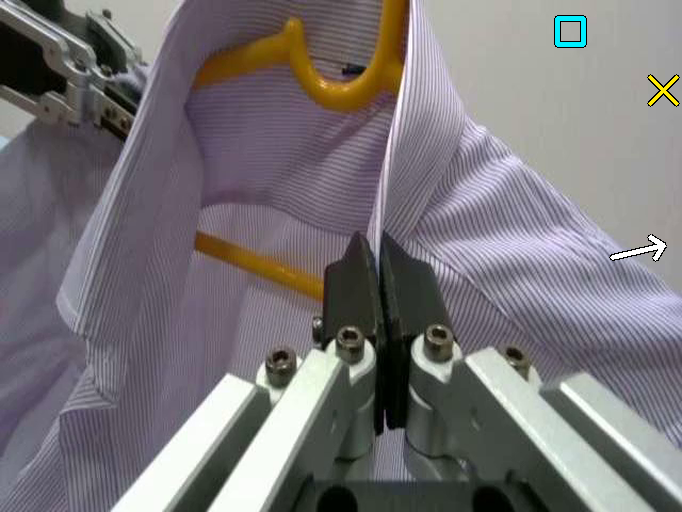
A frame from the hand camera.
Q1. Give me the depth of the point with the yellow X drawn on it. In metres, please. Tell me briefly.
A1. 0.462 m, roughly.

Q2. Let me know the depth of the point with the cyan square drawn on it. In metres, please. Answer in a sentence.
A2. It's 0.503 m away.

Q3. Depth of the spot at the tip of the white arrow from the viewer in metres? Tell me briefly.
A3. Somewhere near 0.459 m.

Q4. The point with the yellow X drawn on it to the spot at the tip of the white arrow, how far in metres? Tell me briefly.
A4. Around 0.157 m.

